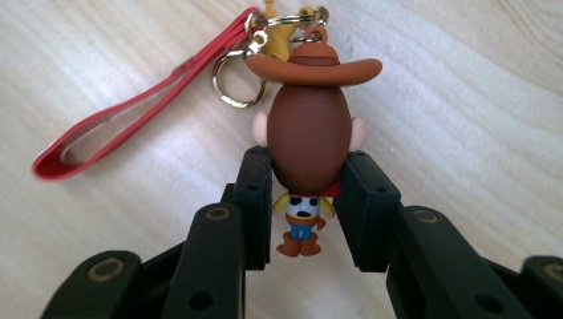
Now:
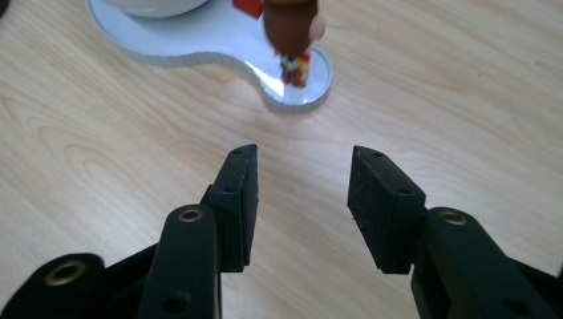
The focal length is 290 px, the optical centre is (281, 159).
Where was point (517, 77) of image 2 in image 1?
out of view
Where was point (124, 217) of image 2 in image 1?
[46, 55]
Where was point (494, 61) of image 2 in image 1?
out of view
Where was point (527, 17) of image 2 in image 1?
out of view
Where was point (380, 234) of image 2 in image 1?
on the gripper
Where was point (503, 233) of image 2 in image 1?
out of view
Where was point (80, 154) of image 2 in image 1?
out of view
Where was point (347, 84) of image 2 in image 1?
out of view
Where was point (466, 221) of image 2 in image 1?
on the gripper
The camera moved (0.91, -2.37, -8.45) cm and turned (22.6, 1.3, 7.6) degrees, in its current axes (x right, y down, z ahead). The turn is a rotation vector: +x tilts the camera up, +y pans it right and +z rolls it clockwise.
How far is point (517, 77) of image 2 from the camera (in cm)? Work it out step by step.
Same point in image 1: out of view, so can't triangulate
Depth by eye ≈ 24.4 cm
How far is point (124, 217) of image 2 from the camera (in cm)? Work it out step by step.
Same point in image 1: (46, 55)
Lens distortion: small
With the camera's turn undone = (46, 55) rotated by (-22.6, -1.3, -7.6) degrees = (40, 204)
Parallax in x = 40 − 124 = -84 px
Pixels from centre = 40 − 281 = -241 px
Depth = (focal length × move right − pixels from centre × move ahead) / parallax = (290 × 0.91 − (-241) × (-8.45)) / (-84) = (263.9 − 2036.45) / (-84) = -1772.55 / (-84) = 21.1 cm
